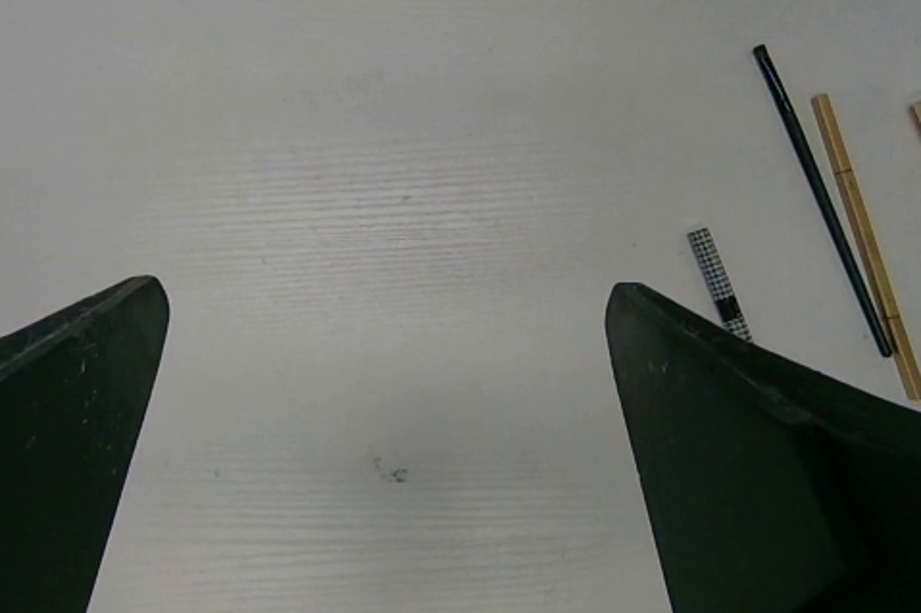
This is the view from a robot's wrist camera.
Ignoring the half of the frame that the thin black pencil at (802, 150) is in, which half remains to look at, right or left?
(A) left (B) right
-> (A) left
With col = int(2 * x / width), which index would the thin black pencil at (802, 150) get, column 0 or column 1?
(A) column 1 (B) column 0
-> (A) column 1
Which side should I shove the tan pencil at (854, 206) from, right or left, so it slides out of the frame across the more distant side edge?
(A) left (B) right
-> (B) right
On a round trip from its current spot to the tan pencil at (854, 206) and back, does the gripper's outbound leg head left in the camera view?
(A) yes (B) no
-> (B) no
